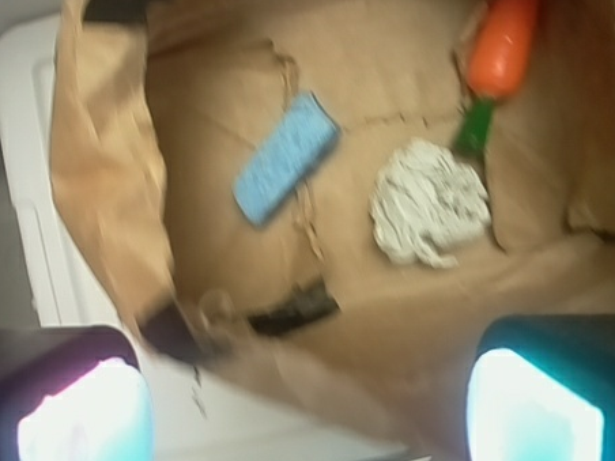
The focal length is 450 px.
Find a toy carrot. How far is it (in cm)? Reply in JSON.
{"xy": [504, 48], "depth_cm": 22.7}
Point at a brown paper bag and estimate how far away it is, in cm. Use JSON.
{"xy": [110, 208], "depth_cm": 14.9}
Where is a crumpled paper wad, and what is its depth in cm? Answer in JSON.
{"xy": [429, 203], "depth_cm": 21.9}
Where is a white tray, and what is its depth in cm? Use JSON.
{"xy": [29, 127], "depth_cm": 25.4}
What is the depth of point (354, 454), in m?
0.25
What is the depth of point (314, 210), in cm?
25.1
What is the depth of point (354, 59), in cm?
25.3
